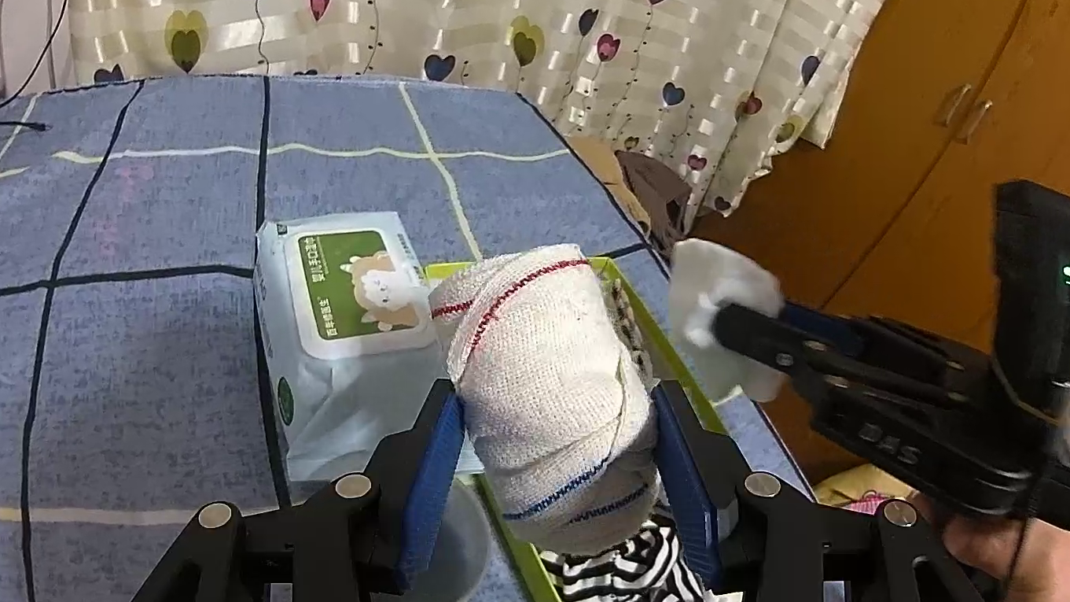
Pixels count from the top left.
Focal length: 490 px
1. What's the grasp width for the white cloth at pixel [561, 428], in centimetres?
About 4.3 centimetres.
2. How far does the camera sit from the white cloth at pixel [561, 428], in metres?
About 0.099 metres.
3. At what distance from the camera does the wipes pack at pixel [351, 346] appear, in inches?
About 7.6 inches.
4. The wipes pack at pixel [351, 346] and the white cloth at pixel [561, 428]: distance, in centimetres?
About 12.9 centimetres.
